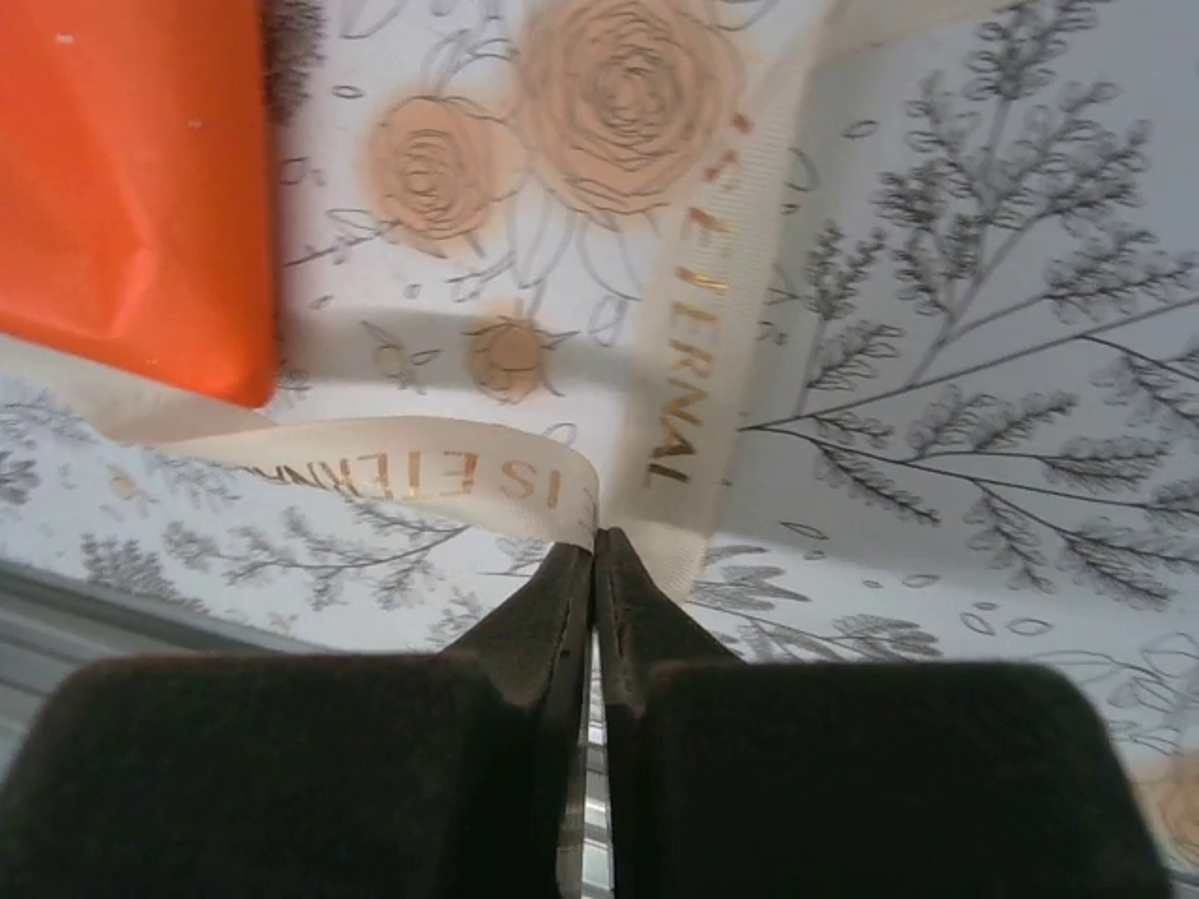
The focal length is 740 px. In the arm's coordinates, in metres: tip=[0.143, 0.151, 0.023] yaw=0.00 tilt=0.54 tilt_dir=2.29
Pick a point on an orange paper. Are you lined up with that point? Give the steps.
Orange paper: at (135, 206)
Spot straight below the gripper: (618, 507)
Offset right in the image: about -0.086 m
Offset up in the image: about 0.062 m
Image right, in the arm's axes = (cos(yaw), sin(yaw)) = (cos(0.00), sin(0.00)) = (1.000, 0.000)
Image up, in the arm's axes = (-sin(yaw), cos(yaw)) = (0.000, 1.000)
Move = offset right * image right + offset up * image up = -0.086 * (1.000, 0.000) + 0.062 * (0.000, 1.000) = (-0.086, 0.062) m
Goal = tip + move = (0.143, 0.151) + (-0.086, 0.062) = (0.057, 0.213) m
Distance to move = sqrt((-0.086)^2 + 0.062^2) = 0.106 m
Lined up (within 0.02 m)? 0.106 >= 0.02, so no
